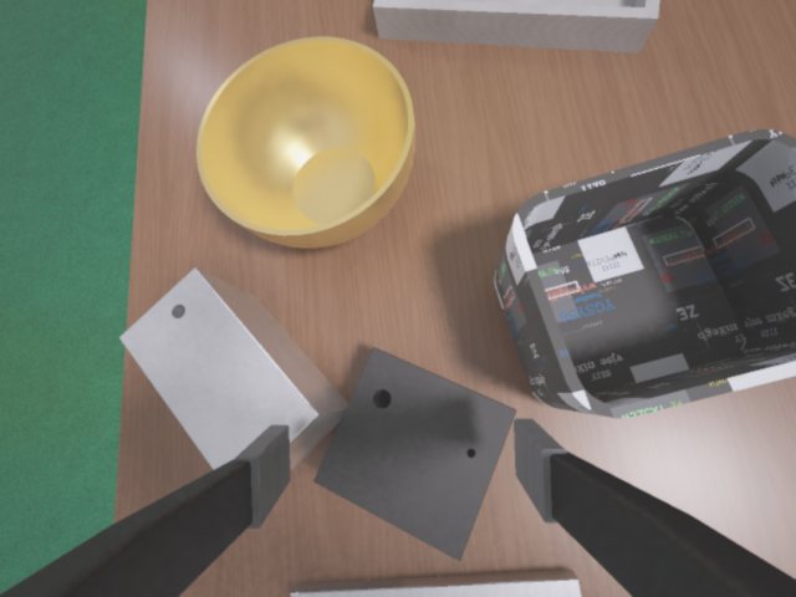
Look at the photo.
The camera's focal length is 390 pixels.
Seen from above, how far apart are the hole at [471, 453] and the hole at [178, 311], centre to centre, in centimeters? 15.6
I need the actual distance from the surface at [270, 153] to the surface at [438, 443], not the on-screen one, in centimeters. 21.0
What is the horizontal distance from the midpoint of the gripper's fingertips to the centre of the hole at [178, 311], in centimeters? 12.7
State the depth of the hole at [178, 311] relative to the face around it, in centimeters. 0.8
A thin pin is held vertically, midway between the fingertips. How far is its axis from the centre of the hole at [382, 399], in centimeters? 2.5
